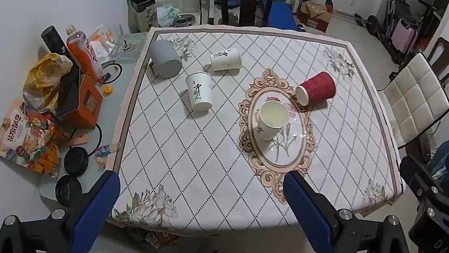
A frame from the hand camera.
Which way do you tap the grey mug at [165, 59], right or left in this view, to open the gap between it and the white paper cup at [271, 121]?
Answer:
left
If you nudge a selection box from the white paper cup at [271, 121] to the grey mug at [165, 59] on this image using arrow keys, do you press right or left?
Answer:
left
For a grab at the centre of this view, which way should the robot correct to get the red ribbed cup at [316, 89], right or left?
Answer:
right
